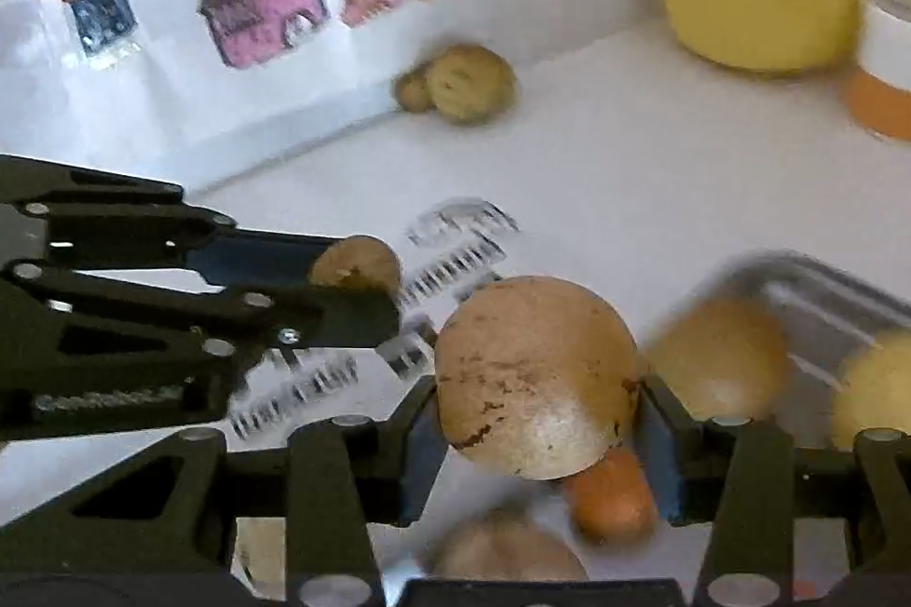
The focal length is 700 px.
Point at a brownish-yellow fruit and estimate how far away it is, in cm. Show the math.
Location: (535, 362)
Opposite edges: (537, 277), (537, 479)
Span in pixels = 479 - 277 = 202 px
Physical span ~ 3.9 cm
Depth = focal length * physical span / span in pixels = 700 * 3.9 / 202 = 13.5 cm
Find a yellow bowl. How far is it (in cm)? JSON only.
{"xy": [778, 21], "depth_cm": 45.0}
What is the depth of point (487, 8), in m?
0.496
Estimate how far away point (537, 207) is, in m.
0.407
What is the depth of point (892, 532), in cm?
6.1
